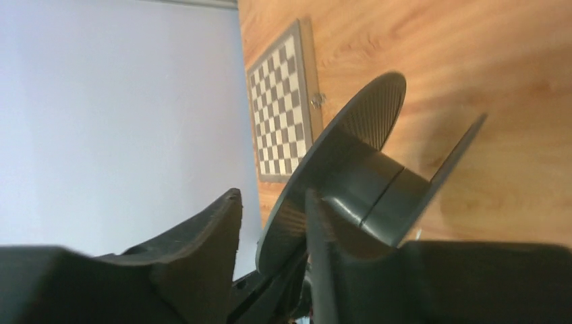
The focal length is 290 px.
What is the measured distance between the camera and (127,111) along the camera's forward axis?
75.0 centimetres

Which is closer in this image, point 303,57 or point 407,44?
point 407,44

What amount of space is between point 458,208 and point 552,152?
96 millimetres

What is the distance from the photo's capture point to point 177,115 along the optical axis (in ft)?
2.621

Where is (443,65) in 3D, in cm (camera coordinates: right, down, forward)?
(16.3, -9.7, 29.1)

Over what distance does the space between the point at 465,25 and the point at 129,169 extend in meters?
0.762

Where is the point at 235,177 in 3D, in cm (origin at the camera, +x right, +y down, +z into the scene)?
(-14.1, 5.2, 86.4)

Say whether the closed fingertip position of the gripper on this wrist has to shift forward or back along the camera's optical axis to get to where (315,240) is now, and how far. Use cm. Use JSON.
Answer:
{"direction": "back", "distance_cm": 3.8}

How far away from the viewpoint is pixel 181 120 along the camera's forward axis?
2.638ft

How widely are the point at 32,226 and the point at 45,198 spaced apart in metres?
0.067

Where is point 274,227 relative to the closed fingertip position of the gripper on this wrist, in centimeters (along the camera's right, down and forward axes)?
(-0.1, 3.1, 6.3)

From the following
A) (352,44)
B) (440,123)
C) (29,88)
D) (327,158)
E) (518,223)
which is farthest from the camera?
(29,88)

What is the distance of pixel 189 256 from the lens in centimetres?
7.6

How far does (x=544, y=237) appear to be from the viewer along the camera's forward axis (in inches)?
9.07

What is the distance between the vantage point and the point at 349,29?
1.355ft

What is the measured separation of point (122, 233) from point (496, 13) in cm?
83.7

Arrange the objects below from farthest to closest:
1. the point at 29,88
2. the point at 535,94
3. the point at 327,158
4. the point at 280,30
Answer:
the point at 29,88 → the point at 280,30 → the point at 535,94 → the point at 327,158

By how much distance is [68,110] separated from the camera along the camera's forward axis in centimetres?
69.7

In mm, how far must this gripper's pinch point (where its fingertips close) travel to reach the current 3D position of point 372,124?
113

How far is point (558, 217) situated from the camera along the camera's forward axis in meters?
0.221

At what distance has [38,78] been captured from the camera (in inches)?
26.55

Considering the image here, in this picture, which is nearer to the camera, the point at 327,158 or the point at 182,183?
the point at 327,158

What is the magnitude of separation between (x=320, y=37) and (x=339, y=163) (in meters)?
0.342

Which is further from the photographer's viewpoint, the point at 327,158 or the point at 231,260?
the point at 327,158

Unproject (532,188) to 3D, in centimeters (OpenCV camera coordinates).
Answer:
(20.4, 2.3, 23.4)

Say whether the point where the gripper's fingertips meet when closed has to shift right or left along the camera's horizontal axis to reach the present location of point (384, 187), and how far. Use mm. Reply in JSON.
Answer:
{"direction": "right", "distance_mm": 76}
